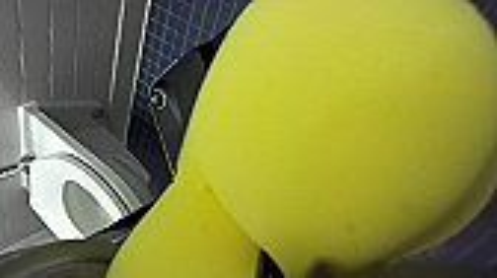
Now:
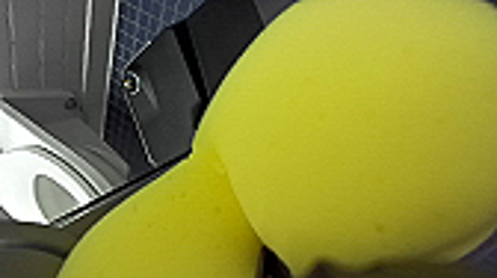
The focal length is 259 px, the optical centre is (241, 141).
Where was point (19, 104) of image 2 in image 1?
[53, 114]
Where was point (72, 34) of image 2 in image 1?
[103, 48]
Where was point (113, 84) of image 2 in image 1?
[139, 96]
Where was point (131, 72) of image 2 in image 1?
[159, 89]
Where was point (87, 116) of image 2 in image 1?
[112, 125]
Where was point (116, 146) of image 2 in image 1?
[138, 154]
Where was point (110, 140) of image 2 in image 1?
[133, 149]
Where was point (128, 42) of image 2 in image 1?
[154, 57]
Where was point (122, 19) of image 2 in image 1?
[149, 34]
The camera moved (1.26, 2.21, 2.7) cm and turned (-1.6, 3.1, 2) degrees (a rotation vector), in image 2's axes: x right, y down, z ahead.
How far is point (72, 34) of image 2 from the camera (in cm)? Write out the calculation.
Match in image 1: (103, 48)
Lens distortion: small
With the camera's turn undone = (103, 48) rotated by (1.6, -3.1, -2) degrees = (79, 42)
Disparity in y = 42 - 34 = 8 px, too small to triangulate
Depth: about 94.1 cm
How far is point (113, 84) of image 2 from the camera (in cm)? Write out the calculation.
Match in image 1: (139, 96)
Lens distortion: small
With the camera's turn undone = (139, 96) rotated by (1.6, -3.1, -2) degrees = (120, 91)
Disparity in x = 120 - 113 = 7 px, too small to triangulate
Depth: about 105.6 cm
